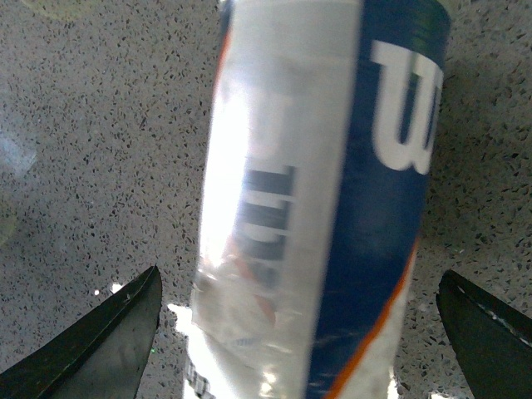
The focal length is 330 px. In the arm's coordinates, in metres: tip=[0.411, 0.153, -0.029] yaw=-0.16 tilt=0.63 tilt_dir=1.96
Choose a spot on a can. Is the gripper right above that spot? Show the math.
Can: pixel (324, 191)
Spot straight below the gripper: (292, 277)
Error right in the picture ~ 0.014 m
Error up in the picture ~ 0.026 m
Picture right, in the arm's axes = (cos(yaw), sin(yaw)) = (cos(-0.16), sin(-0.16)) = (0.987, -0.159)
Picture up, in the arm's axes = (-sin(yaw), cos(yaw)) = (0.159, 0.987)
Move = error right * picture right + error up * picture up = 0.014 * (0.987, -0.159) + 0.026 * (0.159, 0.987) = (0.018, 0.023) m
New position = tip + move = (0.411, 0.153) + (0.018, 0.023) = (0.429, 0.176) m
Length of the move = sqrt(0.018**2 + 0.023**2) = 0.029 m
Lined up (within 0.02 m)? 0.029 >= 0.02, so no
